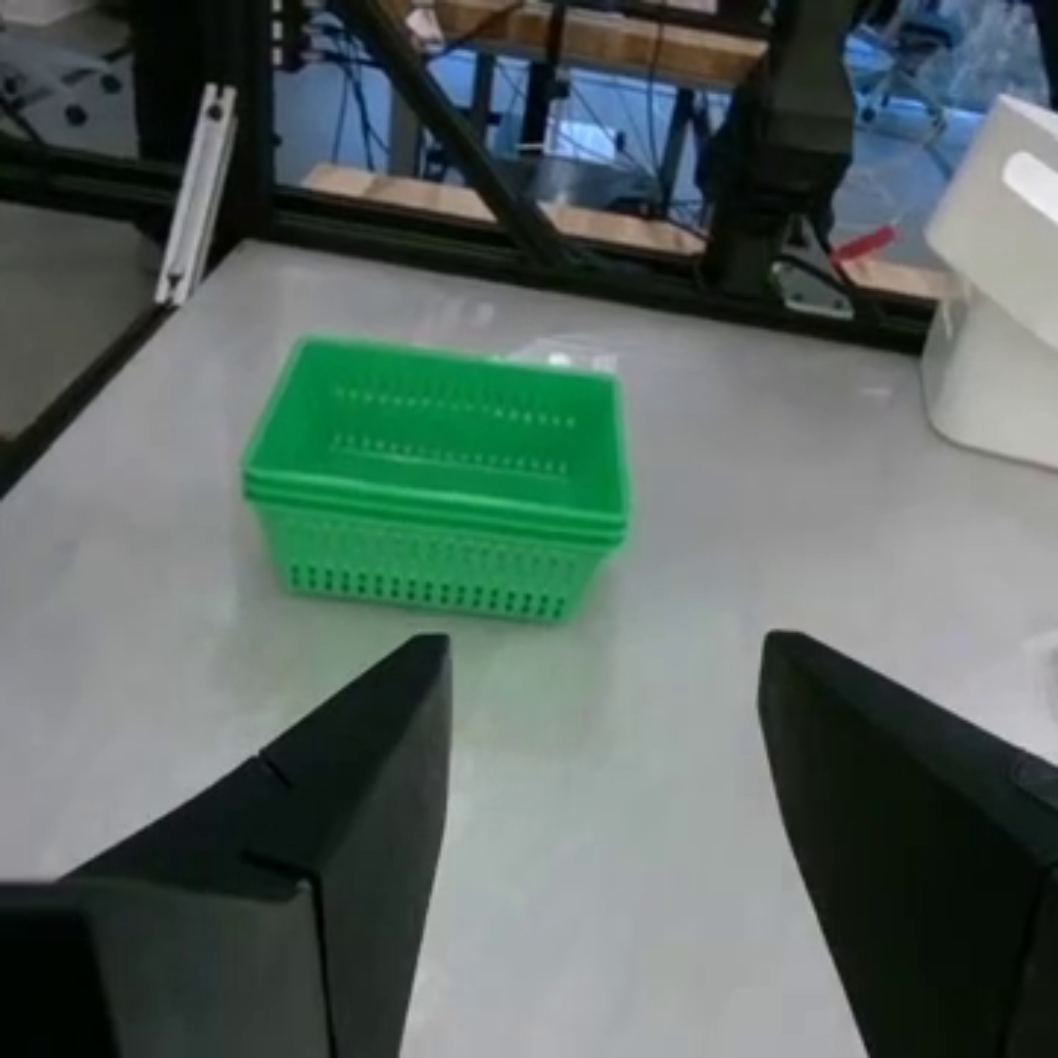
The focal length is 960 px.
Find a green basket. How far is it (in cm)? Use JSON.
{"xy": [433, 527], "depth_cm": 37.1}
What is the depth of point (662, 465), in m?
0.533
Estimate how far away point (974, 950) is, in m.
0.068
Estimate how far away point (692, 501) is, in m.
0.510
